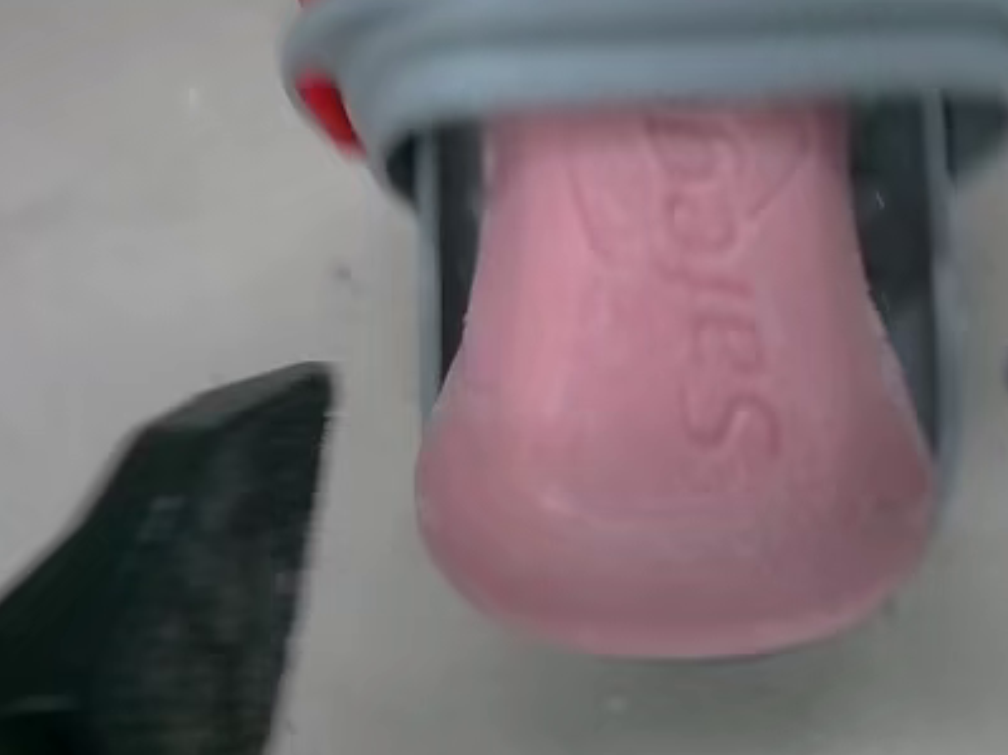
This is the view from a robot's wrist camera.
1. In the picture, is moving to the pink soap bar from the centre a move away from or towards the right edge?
towards
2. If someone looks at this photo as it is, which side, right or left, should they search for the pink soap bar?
right
